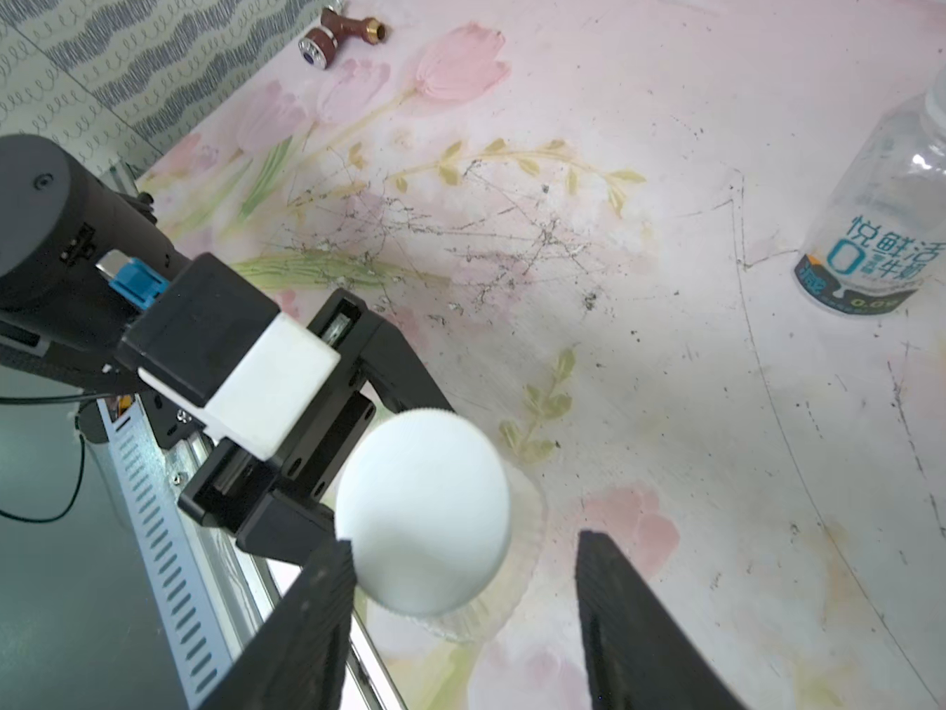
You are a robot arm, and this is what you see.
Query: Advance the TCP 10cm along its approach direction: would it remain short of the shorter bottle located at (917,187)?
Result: yes
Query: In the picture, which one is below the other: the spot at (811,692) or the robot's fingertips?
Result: The spot at (811,692) appears below the robot's fingertips in the picture.
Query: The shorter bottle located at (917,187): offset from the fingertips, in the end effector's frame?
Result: It's 21.1cm right, 3.0cm up and 15.6cm forward in the gripper's frame.
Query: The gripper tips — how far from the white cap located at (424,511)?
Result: 1.3cm.
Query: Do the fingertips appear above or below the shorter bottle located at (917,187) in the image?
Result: In the image, the fingertips are below the shorter bottle located at (917,187).
